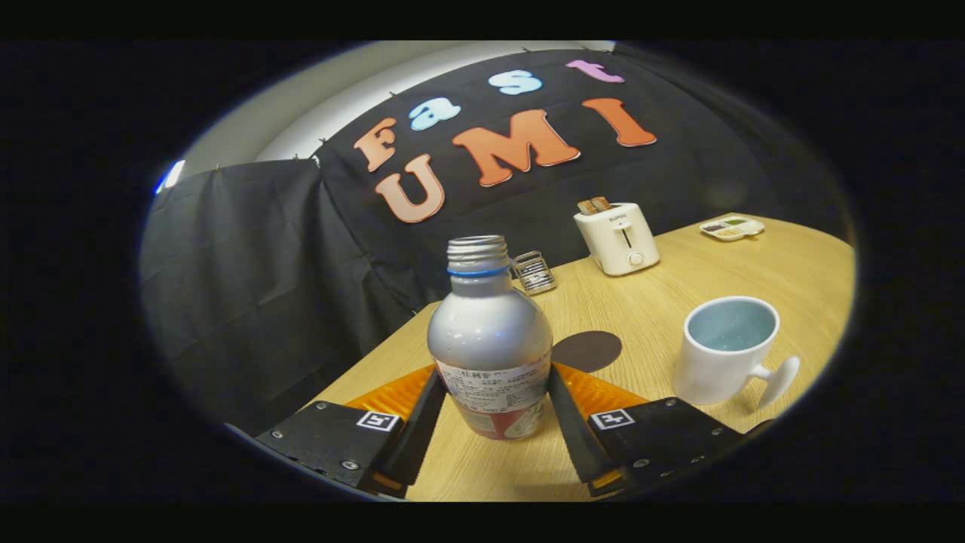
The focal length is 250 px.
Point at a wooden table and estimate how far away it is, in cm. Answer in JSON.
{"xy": [648, 302], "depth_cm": 29.5}
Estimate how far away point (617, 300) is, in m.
0.344
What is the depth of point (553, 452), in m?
0.140
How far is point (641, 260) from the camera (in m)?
0.393
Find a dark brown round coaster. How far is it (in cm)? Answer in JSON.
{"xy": [586, 351], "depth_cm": 26.5}
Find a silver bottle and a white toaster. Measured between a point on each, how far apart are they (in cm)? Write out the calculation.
Silver bottle: pixel (490, 339), depth: about 10.0 cm
White toaster: pixel (617, 237), depth: about 40.7 cm
Offset across the image: about 27.0 cm
Depth offset = 40.7 - 10.0 = 30.7 cm
Distance = sqrt(offset across the image^2 + depth offset^2) = sqrt(27.0^2 + 30.7^2) = 40.9 cm
